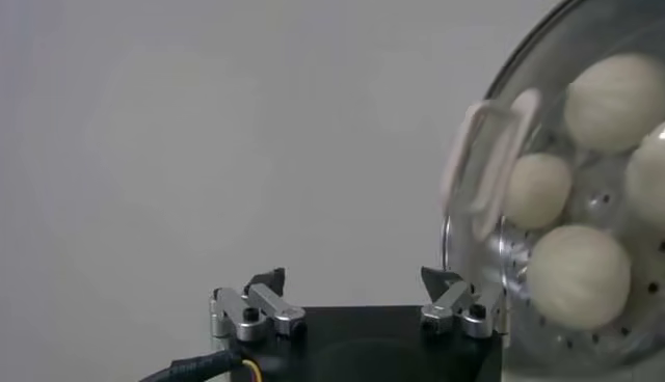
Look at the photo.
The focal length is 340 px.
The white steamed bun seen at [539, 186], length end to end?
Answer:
About 0.076 m
